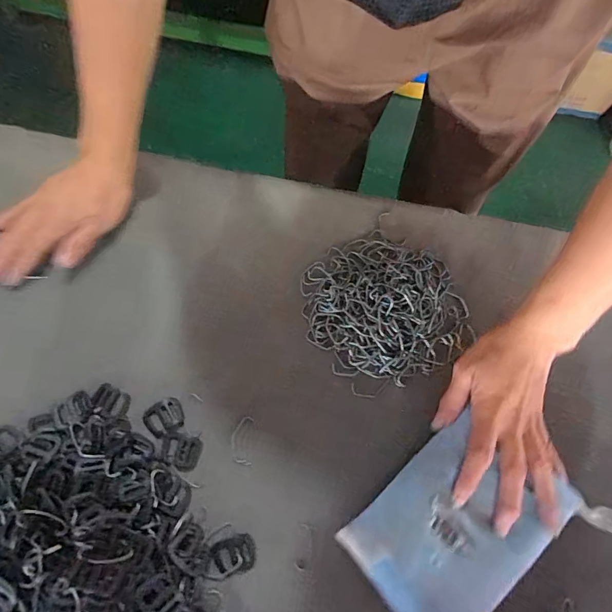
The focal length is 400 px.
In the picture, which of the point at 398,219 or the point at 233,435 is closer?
the point at 233,435

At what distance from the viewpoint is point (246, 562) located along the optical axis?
0.32 meters

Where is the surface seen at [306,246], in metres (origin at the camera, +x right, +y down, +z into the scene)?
(0.001, -0.060, 0.412)

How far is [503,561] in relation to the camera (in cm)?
30.1

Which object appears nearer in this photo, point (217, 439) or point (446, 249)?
point (217, 439)

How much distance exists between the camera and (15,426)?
34.6 centimetres

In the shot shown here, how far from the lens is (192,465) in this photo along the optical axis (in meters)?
0.34

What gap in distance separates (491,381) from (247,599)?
0.844 feet

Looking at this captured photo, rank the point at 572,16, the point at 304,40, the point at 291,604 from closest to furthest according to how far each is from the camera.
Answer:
the point at 291,604, the point at 572,16, the point at 304,40

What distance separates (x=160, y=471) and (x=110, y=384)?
0.09 m

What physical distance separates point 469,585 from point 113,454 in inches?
11.52

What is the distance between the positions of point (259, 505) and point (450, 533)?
0.15 metres

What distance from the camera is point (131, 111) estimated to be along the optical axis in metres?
0.37

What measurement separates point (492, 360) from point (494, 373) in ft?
0.04

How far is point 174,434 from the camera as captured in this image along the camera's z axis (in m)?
0.35

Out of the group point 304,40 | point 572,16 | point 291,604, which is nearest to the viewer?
point 291,604

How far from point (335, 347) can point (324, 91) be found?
0.35 meters

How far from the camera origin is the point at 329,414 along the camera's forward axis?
0.36 meters

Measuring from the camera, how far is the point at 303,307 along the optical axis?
0.39 metres

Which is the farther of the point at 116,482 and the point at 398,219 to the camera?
the point at 398,219

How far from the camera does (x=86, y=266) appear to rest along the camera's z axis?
0.40 metres

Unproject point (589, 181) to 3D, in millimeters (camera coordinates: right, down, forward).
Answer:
(858, -377, 1226)

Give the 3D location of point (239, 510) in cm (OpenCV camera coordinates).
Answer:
(-5.5, 16.9, 33.5)
